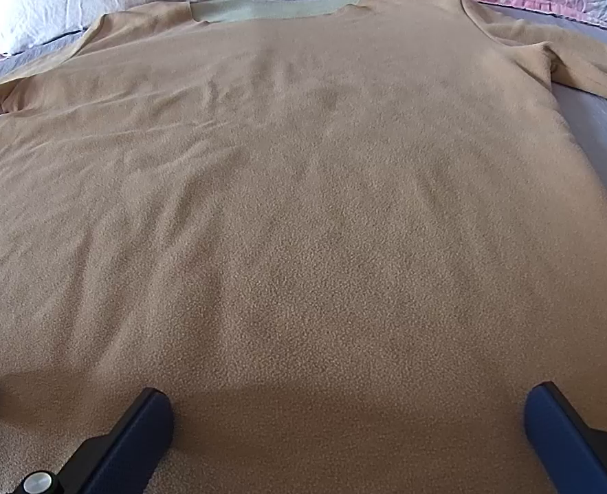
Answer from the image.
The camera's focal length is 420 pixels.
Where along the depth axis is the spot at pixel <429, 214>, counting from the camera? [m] approx. 0.172 meters
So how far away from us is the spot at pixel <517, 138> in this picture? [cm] approx. 20.4 centimeters
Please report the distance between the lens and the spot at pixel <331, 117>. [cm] approx. 22.5 centimeters
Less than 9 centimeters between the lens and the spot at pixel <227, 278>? nope
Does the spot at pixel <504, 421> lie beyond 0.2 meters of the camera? nope
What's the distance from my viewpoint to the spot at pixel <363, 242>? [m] approx. 0.165 meters
